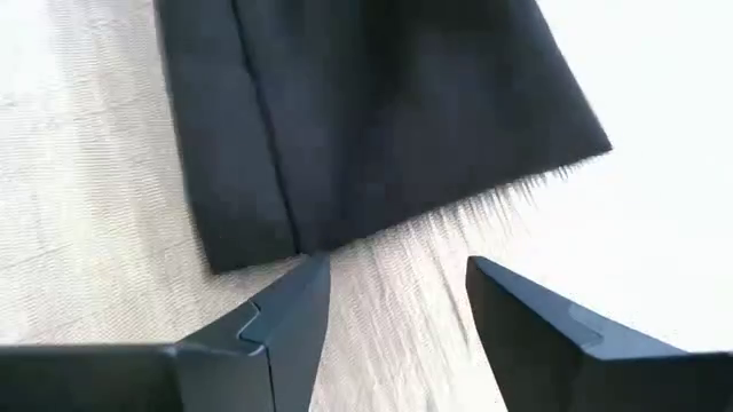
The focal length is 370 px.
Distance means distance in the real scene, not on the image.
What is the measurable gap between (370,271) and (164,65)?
10.9cm

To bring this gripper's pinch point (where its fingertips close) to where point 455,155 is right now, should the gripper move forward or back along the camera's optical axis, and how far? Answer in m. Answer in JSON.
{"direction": "forward", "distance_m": 0.027}

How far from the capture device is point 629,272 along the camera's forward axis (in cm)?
13.6

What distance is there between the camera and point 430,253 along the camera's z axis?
0.428 ft

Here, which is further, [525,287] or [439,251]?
[439,251]

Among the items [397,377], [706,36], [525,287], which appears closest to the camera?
[525,287]

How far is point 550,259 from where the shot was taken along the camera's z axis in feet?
0.442

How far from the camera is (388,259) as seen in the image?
128mm

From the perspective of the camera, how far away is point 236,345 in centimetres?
5.6

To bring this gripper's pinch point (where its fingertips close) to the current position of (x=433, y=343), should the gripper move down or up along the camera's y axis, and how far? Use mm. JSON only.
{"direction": "down", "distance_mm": 28}

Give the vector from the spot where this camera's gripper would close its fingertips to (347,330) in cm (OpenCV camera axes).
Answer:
(-1.7, 2.3, 1.7)

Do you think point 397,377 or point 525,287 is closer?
point 525,287

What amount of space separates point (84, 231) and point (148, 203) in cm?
2.3

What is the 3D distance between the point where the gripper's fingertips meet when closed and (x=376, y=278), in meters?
0.020

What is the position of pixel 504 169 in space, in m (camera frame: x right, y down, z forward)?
(0.051, -0.014, 0.137)

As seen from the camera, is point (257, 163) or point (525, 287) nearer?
point (525, 287)

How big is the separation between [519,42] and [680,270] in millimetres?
106

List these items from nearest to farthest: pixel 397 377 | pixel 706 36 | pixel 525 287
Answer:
pixel 525 287 < pixel 397 377 < pixel 706 36

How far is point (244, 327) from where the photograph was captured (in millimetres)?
62

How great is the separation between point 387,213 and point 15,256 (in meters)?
0.128

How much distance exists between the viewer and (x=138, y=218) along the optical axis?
0.425 ft

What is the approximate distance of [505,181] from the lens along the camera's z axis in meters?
0.137

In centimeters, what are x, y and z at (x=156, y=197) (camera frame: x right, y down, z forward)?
(-7.5, -0.4, 13.1)

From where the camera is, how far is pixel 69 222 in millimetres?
128

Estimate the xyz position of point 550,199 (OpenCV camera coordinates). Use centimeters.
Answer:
(6.8, -0.3, 13.7)

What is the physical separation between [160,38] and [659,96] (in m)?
0.201
